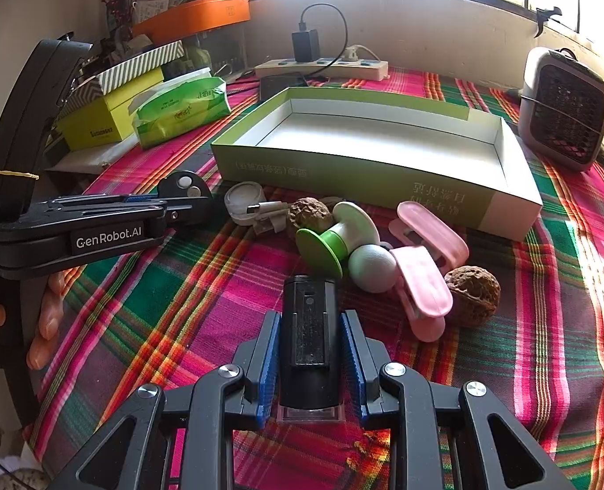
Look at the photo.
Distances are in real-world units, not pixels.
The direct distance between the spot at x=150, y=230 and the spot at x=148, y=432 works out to 88 millimetres.
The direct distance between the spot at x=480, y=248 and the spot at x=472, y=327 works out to 56 millimetres.
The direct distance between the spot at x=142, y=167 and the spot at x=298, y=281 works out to 269 millimetres.
